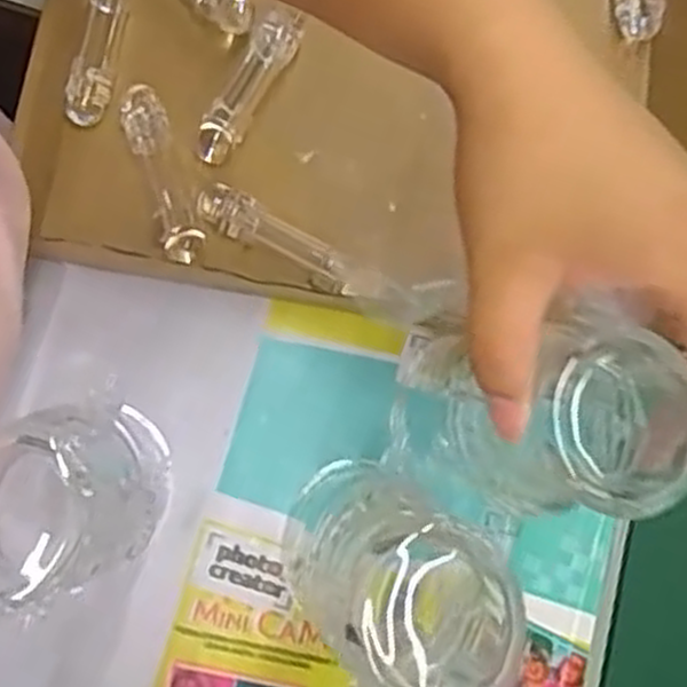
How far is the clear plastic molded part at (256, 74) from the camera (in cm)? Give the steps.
Opposite edges: (289, 7), (209, 164)
True size: about 9.1 cm
Size in the image = sqrt((289 - 209)^2 + (164 - 7)^2) = 176 px
Focal length: about 900 px
Distance = focal length * true size / size in the image = 900 * 9.1 / 176 = 46.5 cm
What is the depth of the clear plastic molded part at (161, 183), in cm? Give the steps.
Opposite edges: (133, 86), (192, 265)
True size: about 9.5 cm
Size in the image = sqrt((192 - 133)^2 + (265 - 86)^2) = 188 px
Distance = focal length * true size / size in the image = 900 * 9.5 / 188 = 45.5 cm
